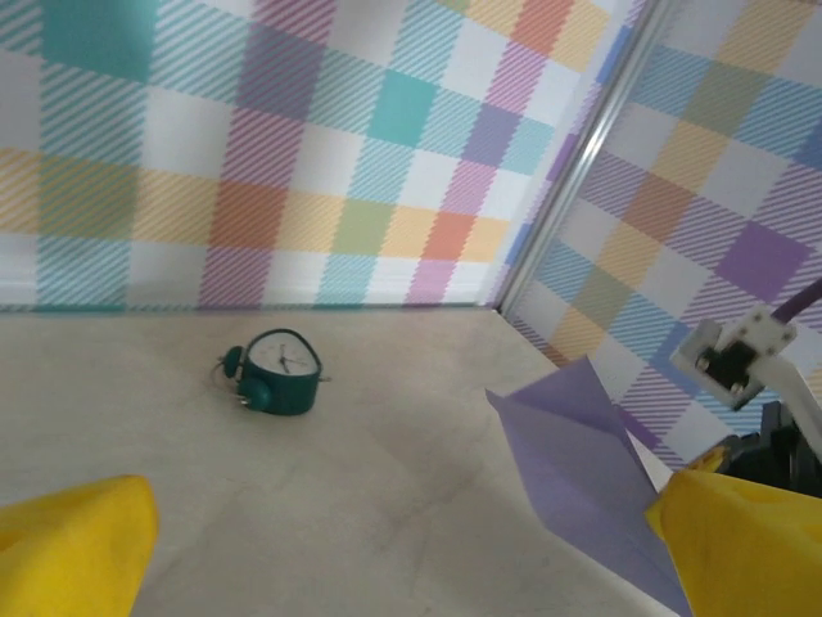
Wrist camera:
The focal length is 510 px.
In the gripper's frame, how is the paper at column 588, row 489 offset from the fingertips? Right by 118 millimetres, down by 172 millimetres, forward by 170 millimetres
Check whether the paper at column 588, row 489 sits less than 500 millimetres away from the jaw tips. Yes
